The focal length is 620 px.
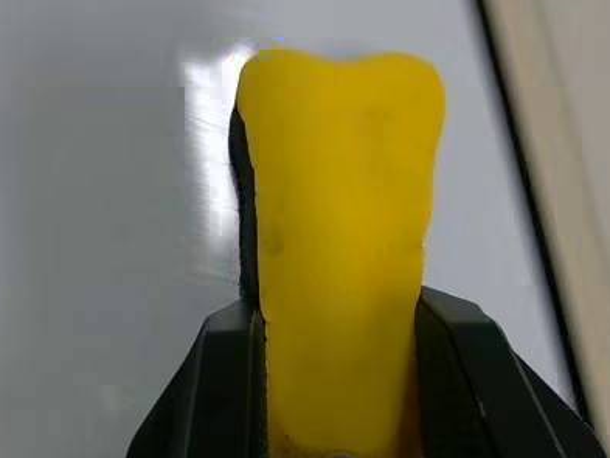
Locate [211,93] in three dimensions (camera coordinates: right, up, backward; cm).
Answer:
(-1.8, 2.5, -11.6)

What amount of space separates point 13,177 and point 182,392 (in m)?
0.058

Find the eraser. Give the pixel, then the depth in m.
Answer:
(343, 308), 0.090 m

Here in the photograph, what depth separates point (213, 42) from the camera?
0.118 meters

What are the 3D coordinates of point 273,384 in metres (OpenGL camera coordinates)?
(-0.005, -0.023, -0.088)

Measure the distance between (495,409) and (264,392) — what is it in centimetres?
2.8

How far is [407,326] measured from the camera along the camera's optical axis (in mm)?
91

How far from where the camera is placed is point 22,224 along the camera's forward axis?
10.5 cm

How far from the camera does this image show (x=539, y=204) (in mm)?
123

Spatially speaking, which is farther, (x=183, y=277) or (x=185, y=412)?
(x=183, y=277)

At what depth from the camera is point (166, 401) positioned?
0.070 metres

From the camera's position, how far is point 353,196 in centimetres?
9.4

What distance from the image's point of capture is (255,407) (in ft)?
0.223

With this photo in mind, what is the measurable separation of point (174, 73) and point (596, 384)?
3.94 inches

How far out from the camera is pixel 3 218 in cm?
10.4

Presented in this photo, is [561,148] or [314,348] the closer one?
[314,348]

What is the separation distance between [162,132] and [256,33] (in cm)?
2.7
